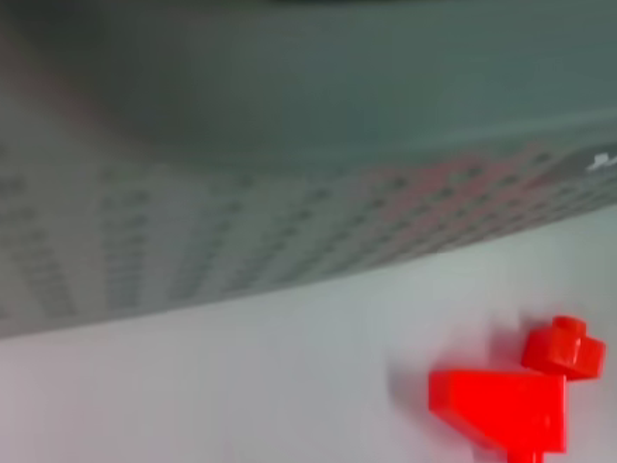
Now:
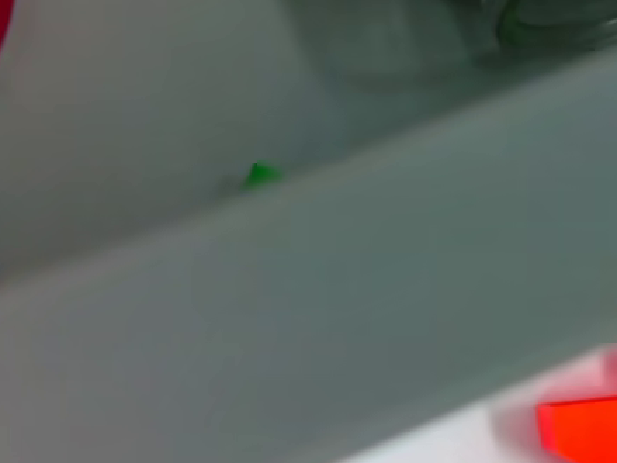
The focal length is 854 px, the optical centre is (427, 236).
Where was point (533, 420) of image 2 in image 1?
[424, 384]
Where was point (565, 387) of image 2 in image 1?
[454, 361]
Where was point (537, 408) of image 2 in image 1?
[429, 374]
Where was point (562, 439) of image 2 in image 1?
[451, 399]
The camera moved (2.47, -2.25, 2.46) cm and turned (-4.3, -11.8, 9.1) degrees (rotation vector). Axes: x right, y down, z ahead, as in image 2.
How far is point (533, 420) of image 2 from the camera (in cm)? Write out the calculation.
In image 1: (424, 384)
Lens distortion: small
Without the rotation = (424, 384) rotated by (4.3, 11.8, -9.1) degrees = (620, 306)
Shift in y = 306 - 420 = -114 px
Pixels from centre = 306 - 236 = 70 px
Depth = (focal length * move down - pixels from centre * move ahead) / shift = (854 * (-2.25) - 70 * 2.46) / (-114) = (-1921.5 - 172.2) / (-114) = -2093.7 / (-114) = 18.4 cm
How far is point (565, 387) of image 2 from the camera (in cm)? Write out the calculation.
In image 1: (454, 361)
Lens distortion: small
Without the rotation = (454, 361) rotated by (4.3, 11.8, -9.1) degrees = (647, 279)
Shift in y = 279 - 387 = -108 px
Pixels from centre = 279 - 236 = 43 px
Depth = (focal length * move down - pixels from centre * move ahead) / shift = (854 * (-2.25) - 43 * 2.46) / (-108) = (-1921.5 - 105.78) / (-108) = -2027.28 / (-108) = 18.8 cm
